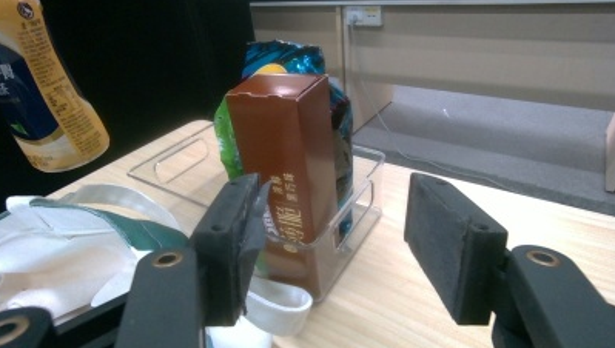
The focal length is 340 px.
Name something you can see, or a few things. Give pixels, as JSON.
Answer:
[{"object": "tray", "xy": [349, 214]}]

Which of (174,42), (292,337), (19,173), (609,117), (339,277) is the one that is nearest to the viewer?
(292,337)

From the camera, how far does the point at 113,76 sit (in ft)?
4.077

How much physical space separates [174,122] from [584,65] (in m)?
1.600

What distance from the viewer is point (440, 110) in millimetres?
2047

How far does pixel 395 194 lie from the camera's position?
16.52 inches

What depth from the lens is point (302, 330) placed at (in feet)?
0.920

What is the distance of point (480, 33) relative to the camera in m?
1.277

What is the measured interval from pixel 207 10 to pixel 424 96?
58.47 inches

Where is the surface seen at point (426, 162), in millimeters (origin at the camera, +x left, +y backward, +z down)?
(-566, -1605, -55)

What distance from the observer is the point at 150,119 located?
141.5 cm

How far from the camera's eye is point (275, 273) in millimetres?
301

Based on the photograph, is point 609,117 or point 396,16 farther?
point 609,117

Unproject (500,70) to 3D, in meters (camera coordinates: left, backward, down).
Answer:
(-0.747, -1.302, -0.404)

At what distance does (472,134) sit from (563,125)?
0.475 metres

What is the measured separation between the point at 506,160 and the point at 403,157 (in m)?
0.464

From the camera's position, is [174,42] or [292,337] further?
[174,42]

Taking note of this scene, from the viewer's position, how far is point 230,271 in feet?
0.239
